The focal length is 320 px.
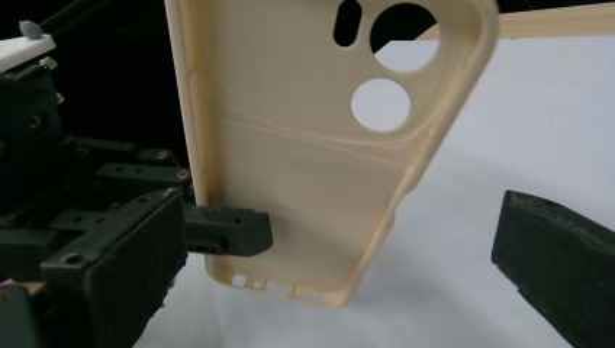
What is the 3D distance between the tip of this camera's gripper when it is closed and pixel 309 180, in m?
0.015

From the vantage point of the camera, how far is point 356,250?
0.479 feet

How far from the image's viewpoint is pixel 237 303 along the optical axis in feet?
0.865

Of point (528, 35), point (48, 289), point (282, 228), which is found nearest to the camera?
point (48, 289)

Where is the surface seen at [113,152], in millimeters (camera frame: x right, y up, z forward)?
(-101, 11, 163)

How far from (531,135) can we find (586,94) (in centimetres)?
5.0

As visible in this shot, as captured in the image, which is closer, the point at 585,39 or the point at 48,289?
the point at 48,289

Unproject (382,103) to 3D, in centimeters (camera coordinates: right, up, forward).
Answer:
(8.8, 8.2, 37.0)

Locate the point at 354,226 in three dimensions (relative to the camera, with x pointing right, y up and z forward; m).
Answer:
(0.021, -0.023, 0.136)

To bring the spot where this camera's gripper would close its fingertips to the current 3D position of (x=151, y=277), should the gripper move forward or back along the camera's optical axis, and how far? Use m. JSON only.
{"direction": "back", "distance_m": 0.040}

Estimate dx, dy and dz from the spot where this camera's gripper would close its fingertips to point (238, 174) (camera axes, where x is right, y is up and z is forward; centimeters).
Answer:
(-3.7, 0.6, 1.8)

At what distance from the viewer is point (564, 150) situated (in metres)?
0.205

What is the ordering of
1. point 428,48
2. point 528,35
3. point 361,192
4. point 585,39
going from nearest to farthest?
point 361,192 < point 585,39 < point 528,35 < point 428,48

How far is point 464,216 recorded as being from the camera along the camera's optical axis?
8.24 inches

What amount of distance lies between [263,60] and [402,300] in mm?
163

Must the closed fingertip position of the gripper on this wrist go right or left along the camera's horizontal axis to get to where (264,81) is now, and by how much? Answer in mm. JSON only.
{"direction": "left", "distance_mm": 23}

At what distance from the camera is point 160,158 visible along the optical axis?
0.531ft

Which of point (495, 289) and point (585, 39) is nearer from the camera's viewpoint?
point (495, 289)

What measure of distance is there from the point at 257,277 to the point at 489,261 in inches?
5.25

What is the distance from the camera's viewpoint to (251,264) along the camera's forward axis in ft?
0.557

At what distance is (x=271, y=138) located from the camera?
117 millimetres

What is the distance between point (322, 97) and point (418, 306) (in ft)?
0.470

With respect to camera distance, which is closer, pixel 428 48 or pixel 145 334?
pixel 145 334

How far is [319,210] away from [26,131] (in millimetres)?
133

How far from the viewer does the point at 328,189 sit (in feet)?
0.413

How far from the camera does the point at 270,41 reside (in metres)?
0.097

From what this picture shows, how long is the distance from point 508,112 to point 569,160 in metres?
0.069
